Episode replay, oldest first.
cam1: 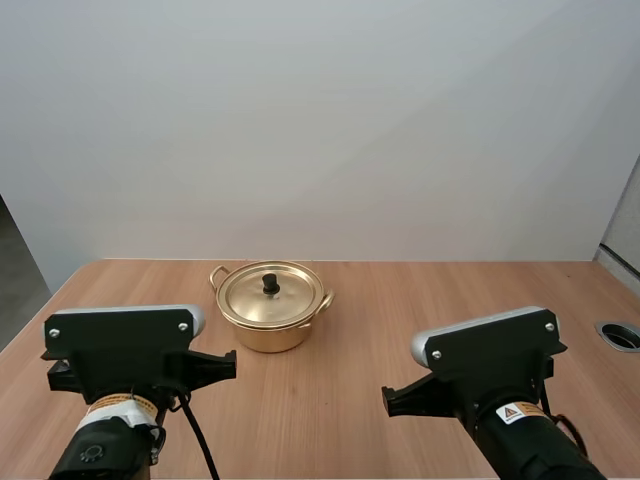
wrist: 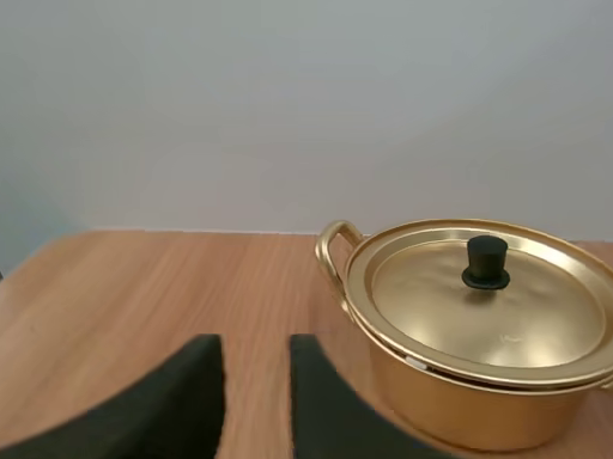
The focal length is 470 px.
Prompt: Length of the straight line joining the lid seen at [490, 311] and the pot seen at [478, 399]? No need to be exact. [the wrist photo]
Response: 50 mm

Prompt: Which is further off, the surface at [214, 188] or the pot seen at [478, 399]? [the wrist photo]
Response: The surface at [214, 188]

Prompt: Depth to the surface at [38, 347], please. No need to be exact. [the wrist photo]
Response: 343 mm

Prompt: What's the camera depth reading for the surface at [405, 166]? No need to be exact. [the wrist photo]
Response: 458 mm

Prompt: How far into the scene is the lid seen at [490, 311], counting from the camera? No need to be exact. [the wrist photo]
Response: 255 mm

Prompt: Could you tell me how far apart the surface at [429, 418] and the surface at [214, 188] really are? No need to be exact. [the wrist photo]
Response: 324 mm

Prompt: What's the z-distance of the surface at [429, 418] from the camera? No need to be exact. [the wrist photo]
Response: 255 mm

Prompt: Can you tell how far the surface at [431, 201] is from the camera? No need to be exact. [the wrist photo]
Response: 473 mm

